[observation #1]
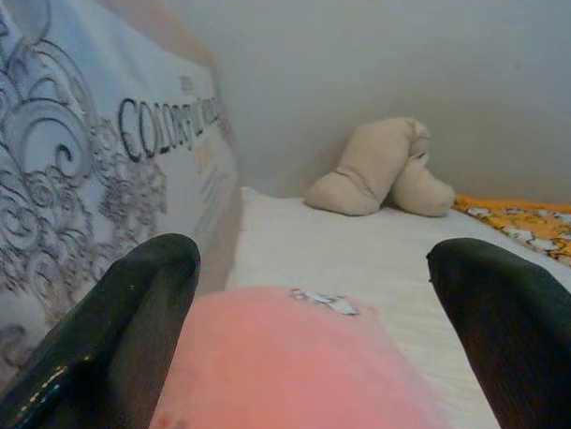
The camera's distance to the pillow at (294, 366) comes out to 257 mm.
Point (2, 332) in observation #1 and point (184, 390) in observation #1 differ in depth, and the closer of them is point (2, 332) in observation #1.
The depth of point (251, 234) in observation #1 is 915 mm.
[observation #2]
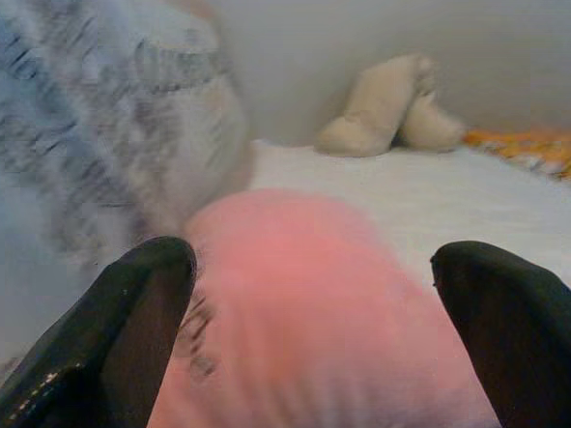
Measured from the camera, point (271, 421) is 227 mm away.
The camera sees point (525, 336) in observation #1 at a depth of 67 mm.
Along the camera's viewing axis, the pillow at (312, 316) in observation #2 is 250 mm out.
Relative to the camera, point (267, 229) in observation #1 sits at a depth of 959 mm.
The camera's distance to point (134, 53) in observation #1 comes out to 403 mm.
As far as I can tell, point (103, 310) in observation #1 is 64 mm from the camera.
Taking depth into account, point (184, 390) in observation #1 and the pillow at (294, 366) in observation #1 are 72 mm apart.
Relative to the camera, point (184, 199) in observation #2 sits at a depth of 508 mm.
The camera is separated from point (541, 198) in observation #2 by 877 mm.
